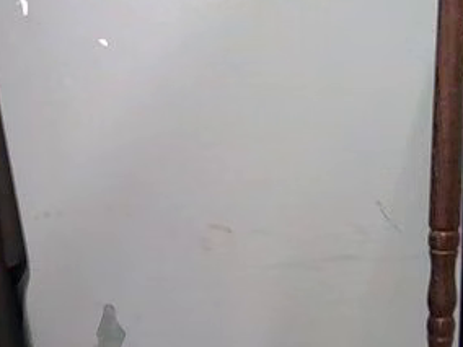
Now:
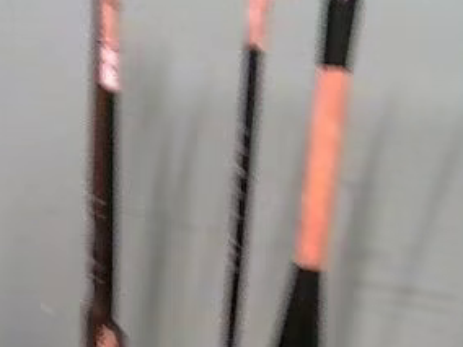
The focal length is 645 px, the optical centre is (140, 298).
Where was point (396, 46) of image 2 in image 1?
out of view
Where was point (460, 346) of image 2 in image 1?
out of view
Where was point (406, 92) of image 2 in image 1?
out of view
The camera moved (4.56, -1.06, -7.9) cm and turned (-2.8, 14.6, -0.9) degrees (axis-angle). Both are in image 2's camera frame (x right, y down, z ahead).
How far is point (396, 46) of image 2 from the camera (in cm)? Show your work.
Same point in image 1: out of view, so can't triangulate
Depth by eye ≈ 38.4 cm
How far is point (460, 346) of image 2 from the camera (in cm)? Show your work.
Same point in image 1: out of view, so can't triangulate
Depth by eye ≈ 40.7 cm
